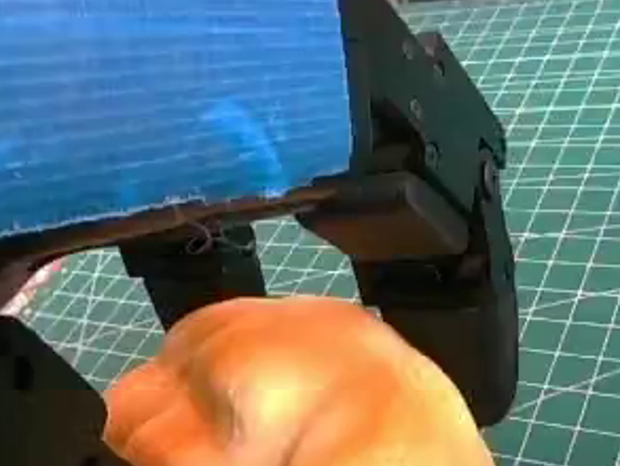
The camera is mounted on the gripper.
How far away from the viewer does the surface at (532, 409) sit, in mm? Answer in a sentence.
Looking through the camera, the surface at (532, 409) is about 171mm away.
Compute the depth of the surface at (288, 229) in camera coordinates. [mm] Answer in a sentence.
The distance between the camera and the surface at (288, 229) comes out to 252mm.
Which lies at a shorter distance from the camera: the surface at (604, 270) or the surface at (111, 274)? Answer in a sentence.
Looking at the surface at (604, 270) and the surface at (111, 274), what sits nearer the lens is the surface at (604, 270).
